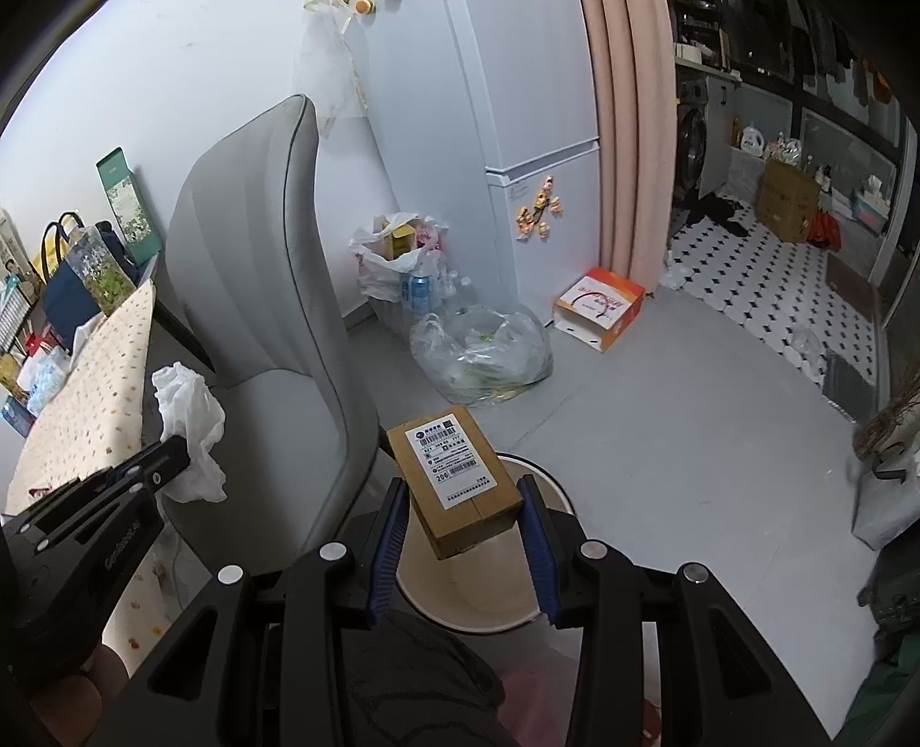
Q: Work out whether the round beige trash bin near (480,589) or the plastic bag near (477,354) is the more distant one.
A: the plastic bag
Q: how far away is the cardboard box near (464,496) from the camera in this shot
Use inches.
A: 4.3 in
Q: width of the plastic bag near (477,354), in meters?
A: 0.349 m
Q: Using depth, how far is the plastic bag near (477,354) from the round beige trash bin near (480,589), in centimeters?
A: 56.6 cm
